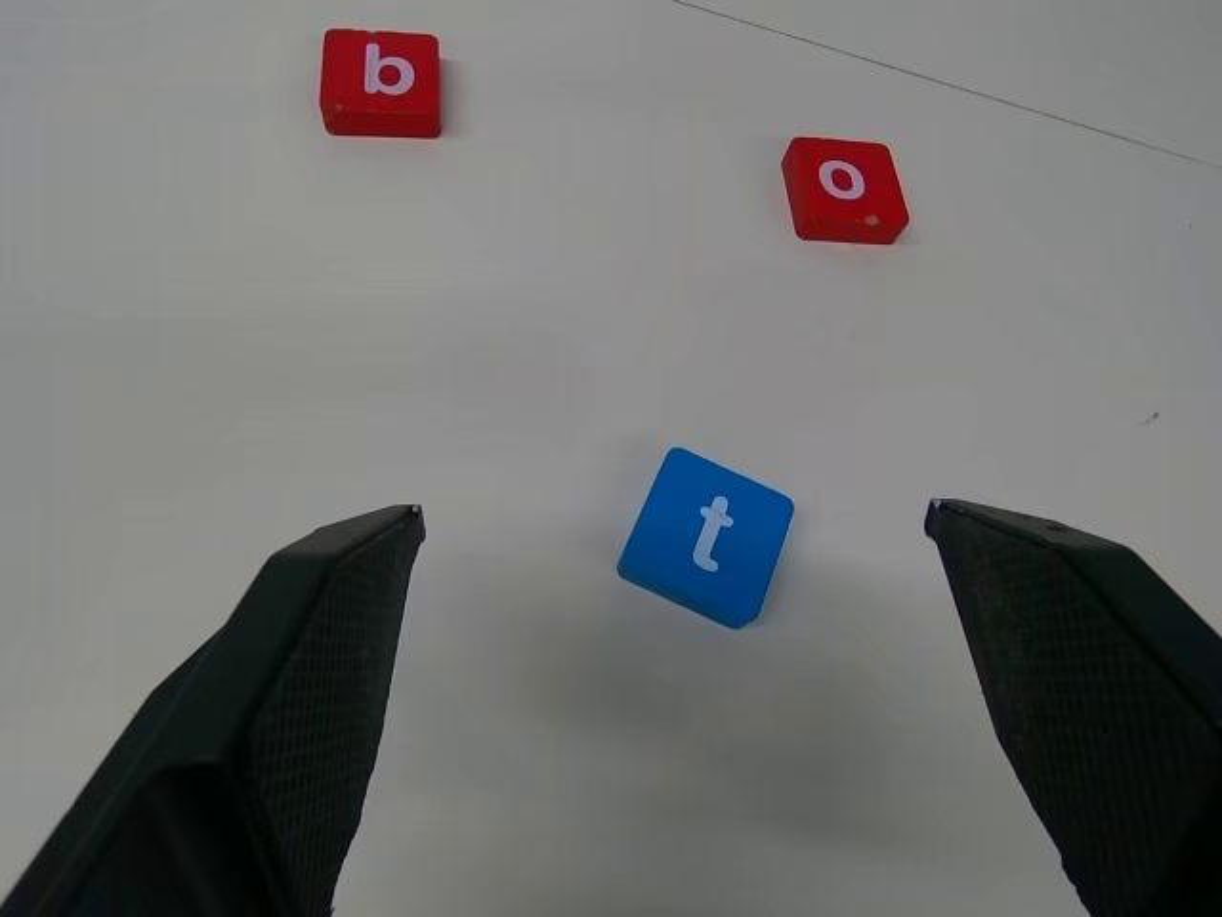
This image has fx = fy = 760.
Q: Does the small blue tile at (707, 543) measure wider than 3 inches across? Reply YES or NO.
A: NO
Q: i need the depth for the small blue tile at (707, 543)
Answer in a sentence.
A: The depth at the small blue tile at (707, 543) is 6.6 inches.
